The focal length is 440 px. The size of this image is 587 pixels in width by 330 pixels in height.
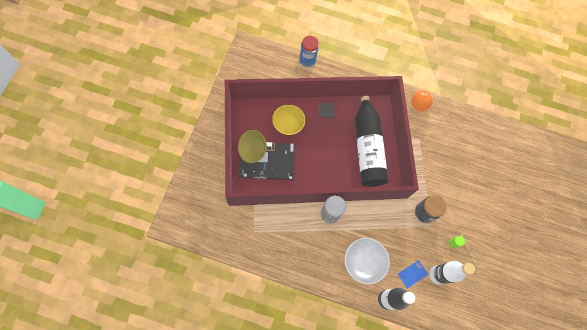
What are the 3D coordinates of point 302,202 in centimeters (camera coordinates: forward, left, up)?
(147.4, -3.2, -12.5)

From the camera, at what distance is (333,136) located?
1554 millimetres

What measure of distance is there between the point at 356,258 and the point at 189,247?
1.749 feet

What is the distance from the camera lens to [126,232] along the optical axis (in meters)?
2.015

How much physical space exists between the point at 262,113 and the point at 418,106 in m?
0.548

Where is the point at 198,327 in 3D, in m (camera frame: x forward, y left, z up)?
(1.908, 0.410, -0.700)

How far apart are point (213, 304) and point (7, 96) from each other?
1.442m

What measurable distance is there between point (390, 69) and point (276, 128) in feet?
3.572

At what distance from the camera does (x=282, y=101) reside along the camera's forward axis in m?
1.585

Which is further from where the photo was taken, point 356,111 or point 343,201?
point 356,111

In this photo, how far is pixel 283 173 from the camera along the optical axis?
148.5 centimetres

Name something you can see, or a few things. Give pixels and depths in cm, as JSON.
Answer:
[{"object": "bowl", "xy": [251, 146], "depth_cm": 150.0}, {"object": "card", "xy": [413, 274], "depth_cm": 142.5}, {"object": "jar", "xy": [430, 209], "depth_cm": 139.1}, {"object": "bottle", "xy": [450, 272], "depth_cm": 128.0}]

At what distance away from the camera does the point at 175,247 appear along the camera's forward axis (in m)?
2.007

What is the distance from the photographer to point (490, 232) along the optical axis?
148.3 centimetres

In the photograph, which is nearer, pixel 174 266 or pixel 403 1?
pixel 174 266

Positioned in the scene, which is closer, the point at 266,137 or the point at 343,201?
the point at 343,201

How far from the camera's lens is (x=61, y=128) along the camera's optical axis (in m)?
2.151

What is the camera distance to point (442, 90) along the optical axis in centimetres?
233.6
